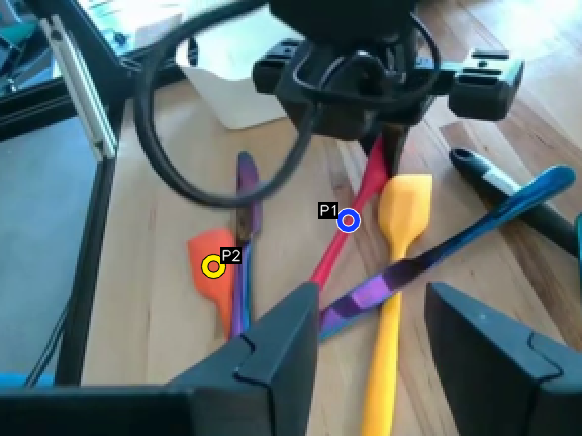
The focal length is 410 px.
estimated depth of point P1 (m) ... 0.316
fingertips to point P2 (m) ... 0.234
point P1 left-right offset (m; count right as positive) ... -0.004
